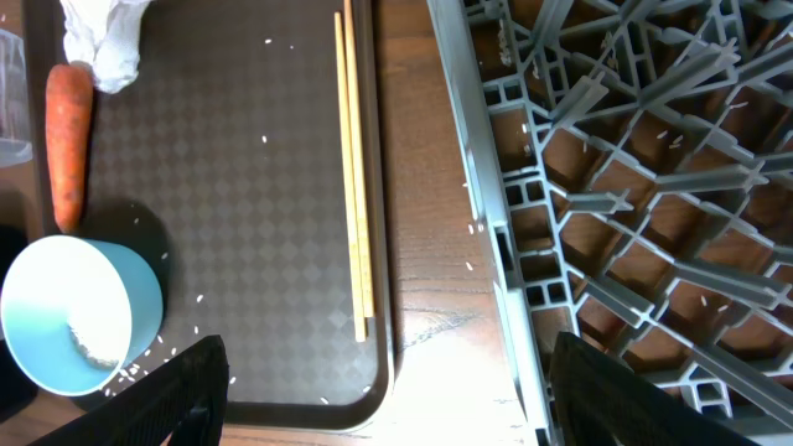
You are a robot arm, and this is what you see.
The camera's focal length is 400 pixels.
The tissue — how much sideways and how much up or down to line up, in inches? left 9.1; up 3.3
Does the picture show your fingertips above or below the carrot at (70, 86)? below
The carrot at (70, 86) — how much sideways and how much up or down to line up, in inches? left 10.2; up 1.5
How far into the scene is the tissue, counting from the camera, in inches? 12.4
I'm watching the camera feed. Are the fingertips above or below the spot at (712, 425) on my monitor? above
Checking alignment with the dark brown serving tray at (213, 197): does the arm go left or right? left
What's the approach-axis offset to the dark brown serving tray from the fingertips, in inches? 8.8
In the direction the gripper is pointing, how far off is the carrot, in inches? 10.2
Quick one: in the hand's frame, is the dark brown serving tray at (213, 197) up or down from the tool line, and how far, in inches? down 1.7
